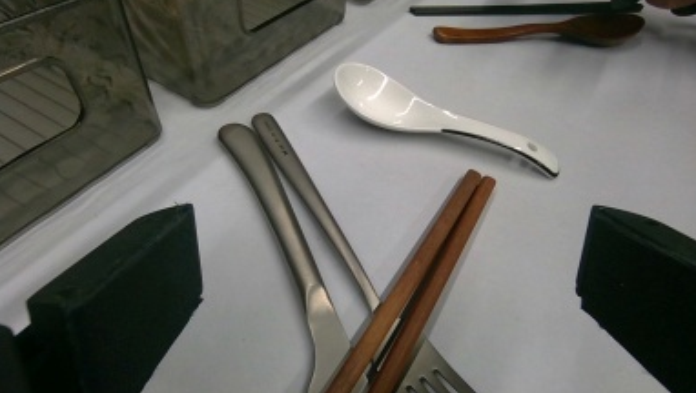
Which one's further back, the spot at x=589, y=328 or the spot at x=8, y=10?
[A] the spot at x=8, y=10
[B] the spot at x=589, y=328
[A] the spot at x=8, y=10
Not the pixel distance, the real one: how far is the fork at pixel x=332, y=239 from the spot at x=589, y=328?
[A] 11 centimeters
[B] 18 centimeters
[A] 11 centimeters
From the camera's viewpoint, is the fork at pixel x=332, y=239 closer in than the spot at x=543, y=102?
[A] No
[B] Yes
[B] Yes
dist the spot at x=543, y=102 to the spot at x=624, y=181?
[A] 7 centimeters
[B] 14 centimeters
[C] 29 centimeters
[A] 7 centimeters
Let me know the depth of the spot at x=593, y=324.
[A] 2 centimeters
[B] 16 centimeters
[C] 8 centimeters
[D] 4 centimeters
[B] 16 centimeters
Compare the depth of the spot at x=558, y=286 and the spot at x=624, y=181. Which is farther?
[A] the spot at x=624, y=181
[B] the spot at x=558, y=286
[A] the spot at x=624, y=181
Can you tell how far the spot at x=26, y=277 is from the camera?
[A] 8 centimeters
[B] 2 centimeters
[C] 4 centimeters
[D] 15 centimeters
[D] 15 centimeters
